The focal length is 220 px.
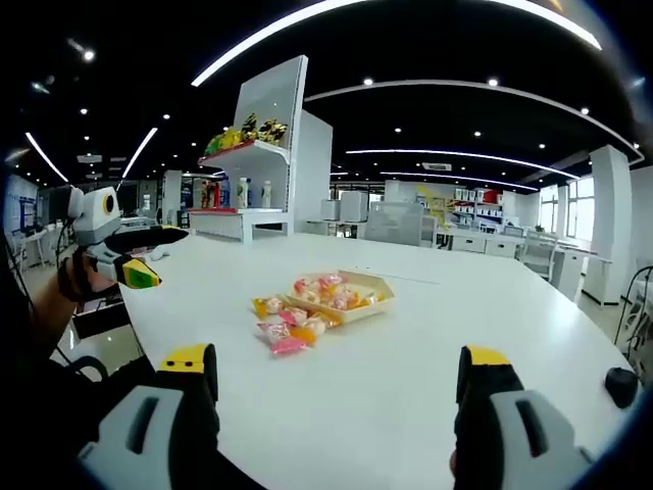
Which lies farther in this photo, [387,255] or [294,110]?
[294,110]

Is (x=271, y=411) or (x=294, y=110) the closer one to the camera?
(x=271, y=411)

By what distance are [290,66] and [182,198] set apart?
6.836m

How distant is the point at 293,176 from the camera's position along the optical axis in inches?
50.00

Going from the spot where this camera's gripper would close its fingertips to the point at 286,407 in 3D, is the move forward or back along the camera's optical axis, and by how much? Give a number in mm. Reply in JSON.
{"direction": "forward", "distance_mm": 34}

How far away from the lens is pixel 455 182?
5107mm

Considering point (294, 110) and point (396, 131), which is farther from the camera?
point (396, 131)

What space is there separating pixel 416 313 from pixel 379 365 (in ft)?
0.565

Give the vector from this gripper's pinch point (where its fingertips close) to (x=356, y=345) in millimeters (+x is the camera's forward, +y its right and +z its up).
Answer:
(150, 18, -83)

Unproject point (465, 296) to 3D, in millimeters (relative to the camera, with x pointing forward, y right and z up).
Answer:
(444, 315, -122)

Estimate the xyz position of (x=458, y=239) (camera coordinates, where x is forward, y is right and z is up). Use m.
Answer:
(2.106, 1.356, 0.075)

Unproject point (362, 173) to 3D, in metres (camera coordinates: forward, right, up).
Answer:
(5.417, 0.711, 1.924)

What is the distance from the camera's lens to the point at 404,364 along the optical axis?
0.761ft

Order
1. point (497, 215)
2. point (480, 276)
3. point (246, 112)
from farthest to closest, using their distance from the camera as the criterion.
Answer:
1. point (497, 215)
2. point (246, 112)
3. point (480, 276)

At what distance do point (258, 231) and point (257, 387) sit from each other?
57.46 inches

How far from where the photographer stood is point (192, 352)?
3.16 inches

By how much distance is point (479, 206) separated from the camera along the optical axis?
4.893m

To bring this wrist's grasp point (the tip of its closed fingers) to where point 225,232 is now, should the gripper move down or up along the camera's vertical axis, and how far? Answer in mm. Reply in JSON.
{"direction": "up", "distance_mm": 133}

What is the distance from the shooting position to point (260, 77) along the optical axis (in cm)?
127.3

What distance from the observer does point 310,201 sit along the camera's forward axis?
11.063ft

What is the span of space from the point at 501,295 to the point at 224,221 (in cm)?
125.6

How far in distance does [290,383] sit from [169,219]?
25.016 feet

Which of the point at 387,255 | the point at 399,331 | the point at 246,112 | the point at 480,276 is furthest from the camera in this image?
the point at 246,112

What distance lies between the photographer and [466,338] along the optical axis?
276 mm

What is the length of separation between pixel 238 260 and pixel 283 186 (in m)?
0.712

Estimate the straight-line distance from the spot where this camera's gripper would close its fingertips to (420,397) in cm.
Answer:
13.9

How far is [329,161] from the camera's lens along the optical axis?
3.750m
